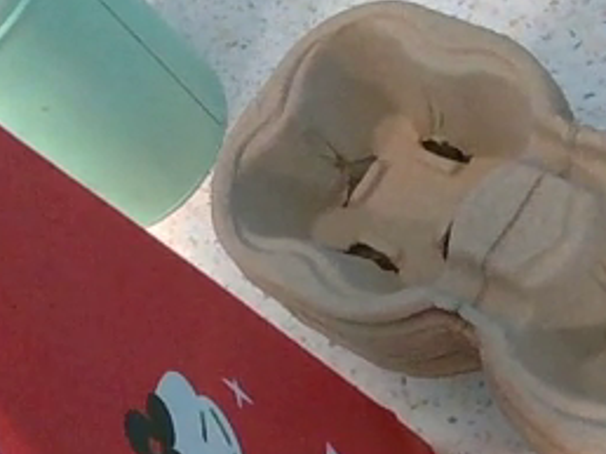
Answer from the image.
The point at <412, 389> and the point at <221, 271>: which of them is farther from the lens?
My answer is the point at <221, 271>.
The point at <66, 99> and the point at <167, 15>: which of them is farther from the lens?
My answer is the point at <167, 15>.
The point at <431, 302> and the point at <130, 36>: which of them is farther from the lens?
My answer is the point at <130, 36>.
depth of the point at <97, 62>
Roughly 37.7 centimeters.
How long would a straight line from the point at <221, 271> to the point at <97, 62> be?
It's about 11.1 centimeters.
